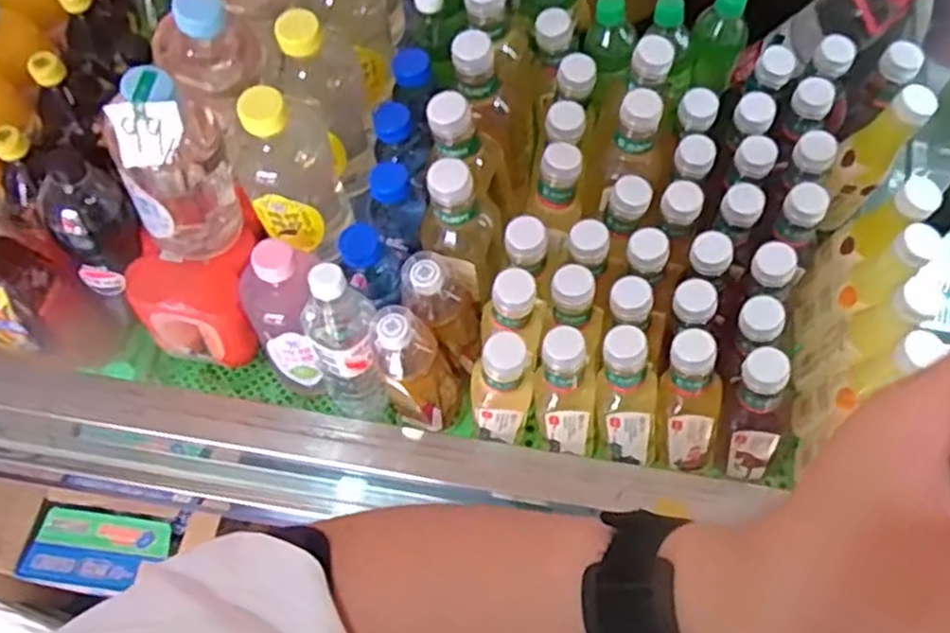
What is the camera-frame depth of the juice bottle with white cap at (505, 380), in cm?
76.6
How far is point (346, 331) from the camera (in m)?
0.746
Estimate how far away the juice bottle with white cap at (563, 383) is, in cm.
77.5
